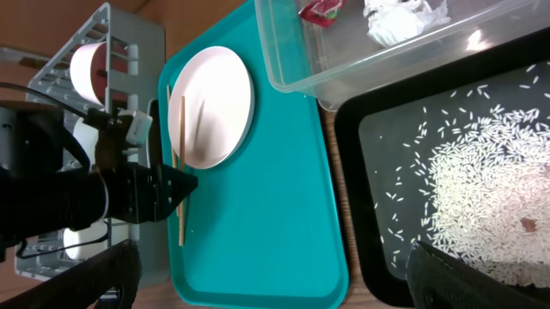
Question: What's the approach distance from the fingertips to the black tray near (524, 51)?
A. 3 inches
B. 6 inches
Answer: B

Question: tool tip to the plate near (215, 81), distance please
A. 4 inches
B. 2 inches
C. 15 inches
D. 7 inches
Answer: C

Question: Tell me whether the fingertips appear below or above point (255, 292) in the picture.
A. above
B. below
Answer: A

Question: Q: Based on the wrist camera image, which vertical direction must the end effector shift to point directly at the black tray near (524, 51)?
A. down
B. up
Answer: B

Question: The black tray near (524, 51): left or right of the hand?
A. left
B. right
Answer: B

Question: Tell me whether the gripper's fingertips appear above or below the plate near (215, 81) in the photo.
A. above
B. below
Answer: B

